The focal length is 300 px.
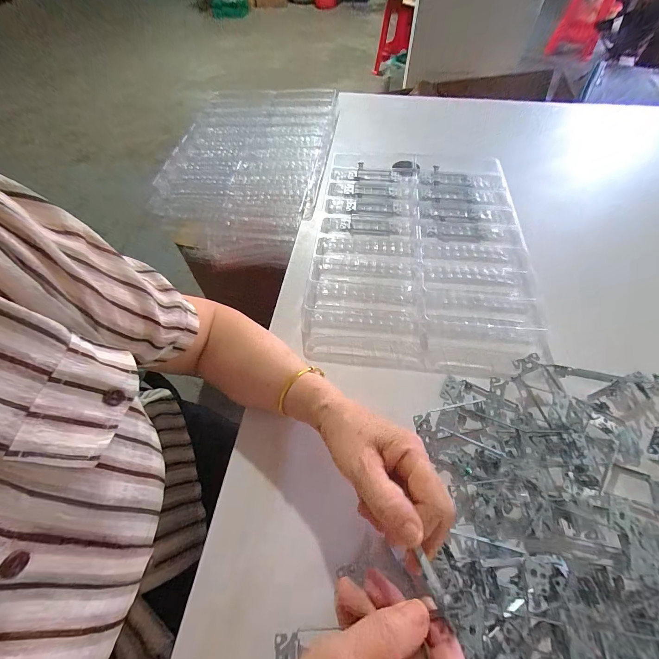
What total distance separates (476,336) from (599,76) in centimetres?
235.2

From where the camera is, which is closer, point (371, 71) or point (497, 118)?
point (497, 118)

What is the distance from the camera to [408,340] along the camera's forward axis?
1.403 feet

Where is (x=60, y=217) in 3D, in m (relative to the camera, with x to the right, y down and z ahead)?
(-0.208, -0.087, 0.235)

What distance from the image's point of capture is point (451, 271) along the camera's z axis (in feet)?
1.593

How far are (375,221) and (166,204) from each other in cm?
44.0

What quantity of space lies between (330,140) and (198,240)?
1.196 feet

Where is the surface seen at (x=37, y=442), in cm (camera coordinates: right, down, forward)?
(-17.7, 6.8, 18.5)

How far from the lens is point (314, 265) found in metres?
0.495

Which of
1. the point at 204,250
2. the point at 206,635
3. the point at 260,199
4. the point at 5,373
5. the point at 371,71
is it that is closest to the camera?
the point at 5,373

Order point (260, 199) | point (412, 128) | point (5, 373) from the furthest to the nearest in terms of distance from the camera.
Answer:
point (412, 128) > point (260, 199) > point (5, 373)

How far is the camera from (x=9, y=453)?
0.174 metres

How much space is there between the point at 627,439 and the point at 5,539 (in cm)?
55.0

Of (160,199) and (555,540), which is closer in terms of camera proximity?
(555,540)

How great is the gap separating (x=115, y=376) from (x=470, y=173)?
65.8cm

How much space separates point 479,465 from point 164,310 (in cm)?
37.5

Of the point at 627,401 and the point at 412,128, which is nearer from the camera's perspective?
the point at 627,401

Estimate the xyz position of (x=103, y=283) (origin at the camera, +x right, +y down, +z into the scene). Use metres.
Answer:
(-0.185, -0.038, 0.249)

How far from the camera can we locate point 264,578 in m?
0.302

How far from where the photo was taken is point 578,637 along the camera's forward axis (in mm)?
243

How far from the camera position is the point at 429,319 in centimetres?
44.3

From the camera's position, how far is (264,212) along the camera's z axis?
0.620m

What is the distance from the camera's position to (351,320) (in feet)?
1.469
